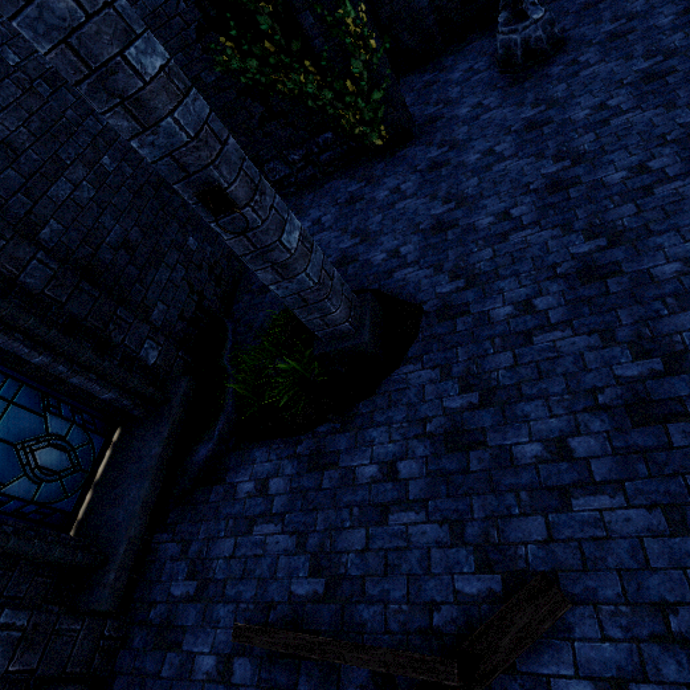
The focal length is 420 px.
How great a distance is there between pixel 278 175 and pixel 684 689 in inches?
333

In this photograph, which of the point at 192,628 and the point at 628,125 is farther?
the point at 628,125

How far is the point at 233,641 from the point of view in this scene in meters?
3.81

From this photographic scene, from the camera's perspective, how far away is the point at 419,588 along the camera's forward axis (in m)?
3.36

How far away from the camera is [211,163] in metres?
3.07

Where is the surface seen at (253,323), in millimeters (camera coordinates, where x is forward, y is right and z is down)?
(6521, -1368, -339)

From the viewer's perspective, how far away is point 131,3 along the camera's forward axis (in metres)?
6.27

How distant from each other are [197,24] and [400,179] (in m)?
3.90

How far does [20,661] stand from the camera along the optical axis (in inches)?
151

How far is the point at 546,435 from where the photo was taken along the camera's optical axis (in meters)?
3.46

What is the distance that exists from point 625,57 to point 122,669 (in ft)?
31.1

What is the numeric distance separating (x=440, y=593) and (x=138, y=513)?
124 inches

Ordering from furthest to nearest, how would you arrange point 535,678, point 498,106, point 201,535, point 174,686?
point 498,106, point 201,535, point 174,686, point 535,678

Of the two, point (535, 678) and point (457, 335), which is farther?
point (457, 335)

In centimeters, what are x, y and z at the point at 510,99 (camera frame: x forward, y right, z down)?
(641, 266, -394)

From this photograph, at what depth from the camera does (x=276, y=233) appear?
11.7 ft

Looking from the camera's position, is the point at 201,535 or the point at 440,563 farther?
the point at 201,535

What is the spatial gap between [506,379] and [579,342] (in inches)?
28.6

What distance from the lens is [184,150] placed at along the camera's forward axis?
9.75ft

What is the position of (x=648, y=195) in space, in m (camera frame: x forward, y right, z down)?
(4.17, 3.19, -1.58)

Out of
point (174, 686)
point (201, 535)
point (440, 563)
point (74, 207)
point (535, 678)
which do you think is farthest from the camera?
point (74, 207)

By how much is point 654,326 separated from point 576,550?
1.95 m

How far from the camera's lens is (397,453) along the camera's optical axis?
4.08 metres
